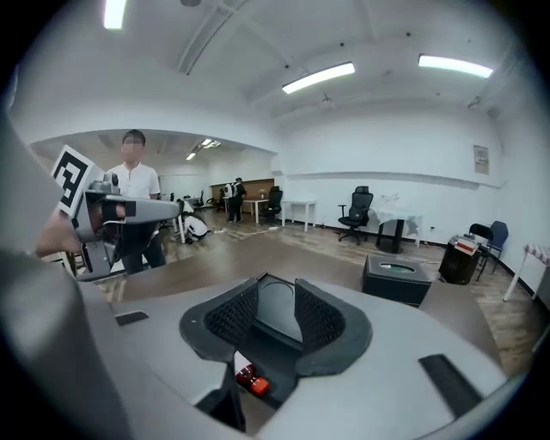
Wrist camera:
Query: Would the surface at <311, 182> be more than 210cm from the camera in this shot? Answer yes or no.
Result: Yes
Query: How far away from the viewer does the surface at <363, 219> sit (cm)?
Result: 264.6cm
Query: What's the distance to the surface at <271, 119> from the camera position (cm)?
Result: 346.1cm
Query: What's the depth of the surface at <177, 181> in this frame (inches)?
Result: 251.3in
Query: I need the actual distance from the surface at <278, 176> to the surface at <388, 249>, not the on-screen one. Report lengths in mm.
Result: 3742mm
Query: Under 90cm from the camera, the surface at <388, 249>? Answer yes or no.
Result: No
